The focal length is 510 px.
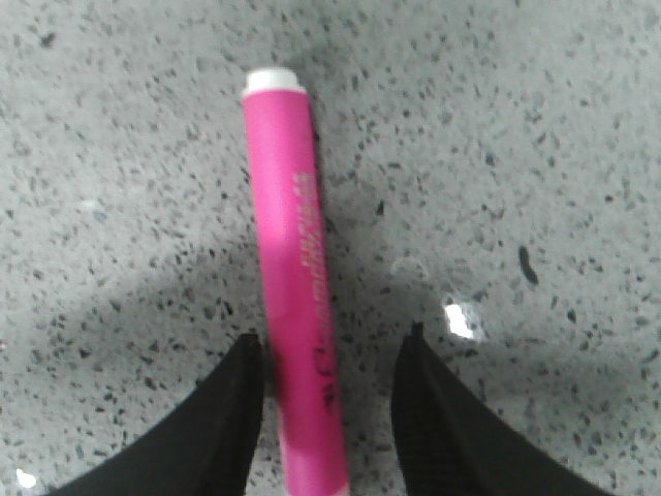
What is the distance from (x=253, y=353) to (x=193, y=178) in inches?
1.91

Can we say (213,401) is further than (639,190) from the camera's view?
No

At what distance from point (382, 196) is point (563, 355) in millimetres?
59

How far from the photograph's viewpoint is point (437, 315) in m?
0.13

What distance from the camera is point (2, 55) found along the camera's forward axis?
0.13 meters

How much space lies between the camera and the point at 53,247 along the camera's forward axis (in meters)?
0.13

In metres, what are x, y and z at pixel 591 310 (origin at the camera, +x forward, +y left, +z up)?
(0.126, -0.064, -0.020)

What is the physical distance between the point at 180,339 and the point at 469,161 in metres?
0.09

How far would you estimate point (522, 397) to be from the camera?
12.7cm

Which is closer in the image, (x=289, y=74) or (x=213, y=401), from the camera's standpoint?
(x=213, y=401)

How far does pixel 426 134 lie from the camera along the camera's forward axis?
0.414 feet

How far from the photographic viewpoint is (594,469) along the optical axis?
12.6 cm

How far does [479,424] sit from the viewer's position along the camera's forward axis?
79 mm

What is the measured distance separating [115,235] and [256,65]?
55 millimetres

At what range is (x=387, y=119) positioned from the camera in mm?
126

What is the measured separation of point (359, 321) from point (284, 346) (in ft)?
0.08

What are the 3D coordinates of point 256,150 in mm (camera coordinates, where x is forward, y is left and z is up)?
(111, 16, 17)

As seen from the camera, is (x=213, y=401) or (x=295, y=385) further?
(x=295, y=385)

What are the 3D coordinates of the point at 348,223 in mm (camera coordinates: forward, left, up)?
(127, -4, 1)

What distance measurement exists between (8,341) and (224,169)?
0.229ft

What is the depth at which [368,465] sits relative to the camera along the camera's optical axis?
0.13 meters
